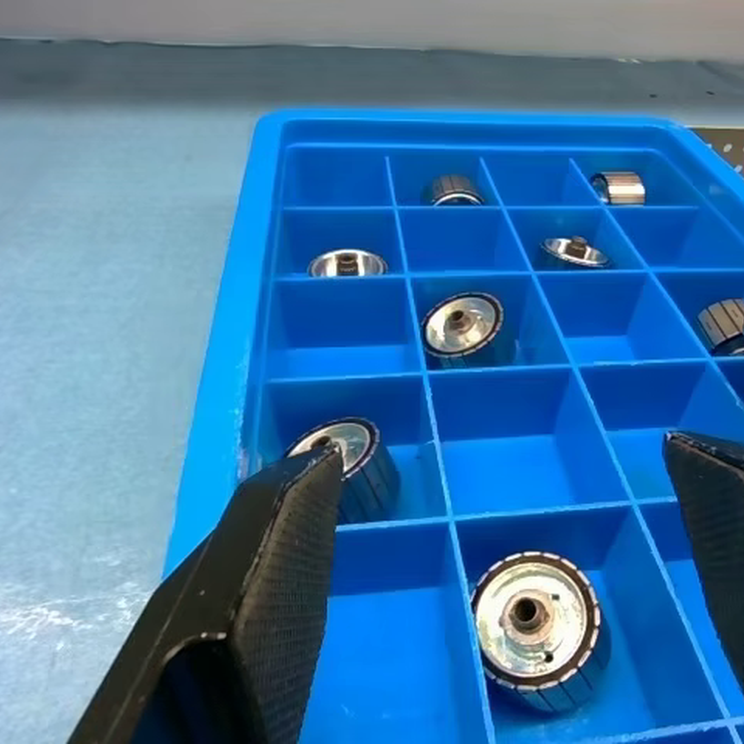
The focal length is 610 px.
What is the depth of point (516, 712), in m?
0.165
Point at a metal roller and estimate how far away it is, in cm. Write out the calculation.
Pixel: (543, 631)
Endpoints: (526, 551), (560, 712)
Span in the image = √((560 − 526)² + (712 − 551)²) = 165 px
Real span ≈ 4.1 cm
Depth = focal length × real span ÷ span in the image = 610 × 4.1 ÷ 165 = 15.2 cm
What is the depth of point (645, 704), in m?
0.168
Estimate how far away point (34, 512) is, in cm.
22.2
